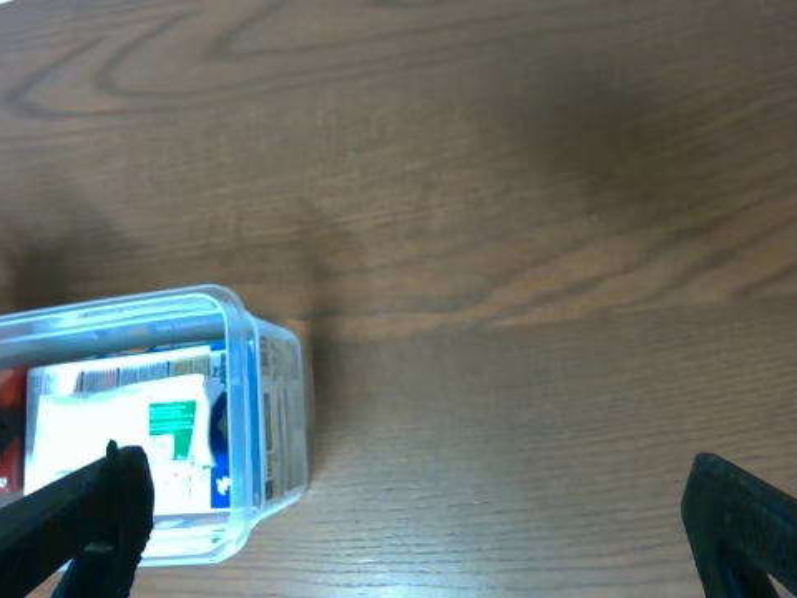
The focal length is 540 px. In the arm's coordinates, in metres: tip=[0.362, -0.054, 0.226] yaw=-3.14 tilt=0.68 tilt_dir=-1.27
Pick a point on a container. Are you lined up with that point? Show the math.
Container: pixel (58, 334)
Going straight down, the gripper lands at: (508, 439)
Gap right in the image: about -0.241 m
Gap up in the image: about 0.054 m
Image right, in the arm's axes = (cos(yaw), sin(yaw)) = (cos(-3.14), sin(-3.14)) = (-1.000, -0.002)
Image up, in the arm's axes = (-sin(yaw), cos(yaw)) = (0.002, -1.000)
Move = gap right * image right + gap up * image up = -0.241 * (-1.000, -0.002) + 0.054 * (0.002, -1.000) = (0.241, -0.054) m
Goal = tip + move = (0.362, -0.054) + (0.241, -0.054) = (0.603, -0.108) m
Length of the move = sqrt(0.241^2 + (-0.054)^2) = 0.247 m
Lined up (within 0.02 m)? 0.247 >= 0.02, so no
